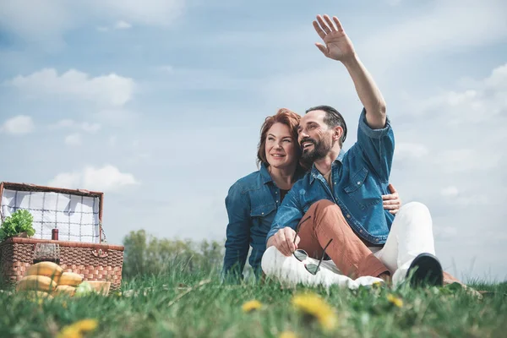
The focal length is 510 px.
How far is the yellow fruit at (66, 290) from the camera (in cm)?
280.7
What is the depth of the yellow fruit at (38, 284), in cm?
283.0
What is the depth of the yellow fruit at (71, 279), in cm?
295.1
